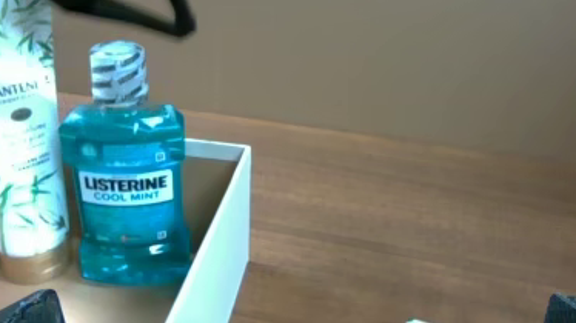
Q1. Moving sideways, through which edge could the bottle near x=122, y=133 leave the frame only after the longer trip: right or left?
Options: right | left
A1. right

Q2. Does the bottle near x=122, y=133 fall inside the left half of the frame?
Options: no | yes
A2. yes

